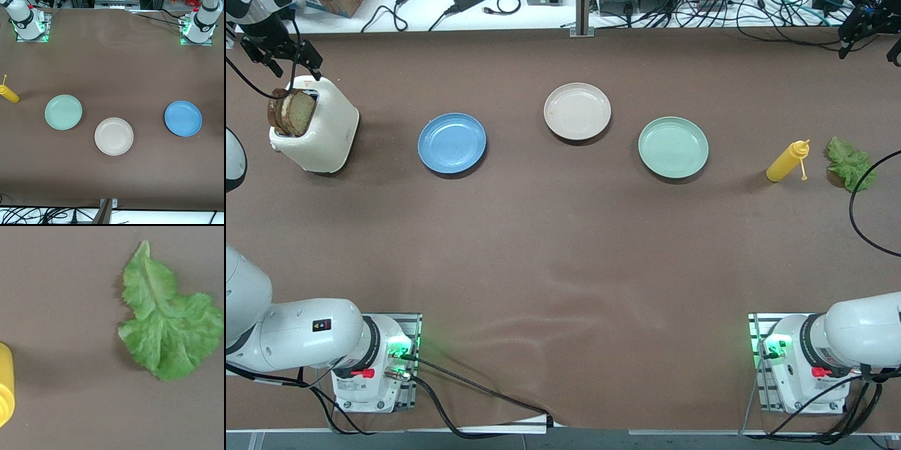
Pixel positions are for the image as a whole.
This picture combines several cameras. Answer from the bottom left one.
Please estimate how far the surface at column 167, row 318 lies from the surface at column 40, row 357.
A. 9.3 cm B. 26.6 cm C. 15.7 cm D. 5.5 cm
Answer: C.
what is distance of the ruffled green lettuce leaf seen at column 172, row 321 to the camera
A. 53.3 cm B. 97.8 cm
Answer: A.
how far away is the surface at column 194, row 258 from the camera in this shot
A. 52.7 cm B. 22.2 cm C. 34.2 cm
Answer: A.
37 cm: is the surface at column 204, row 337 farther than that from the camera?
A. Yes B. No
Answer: A.
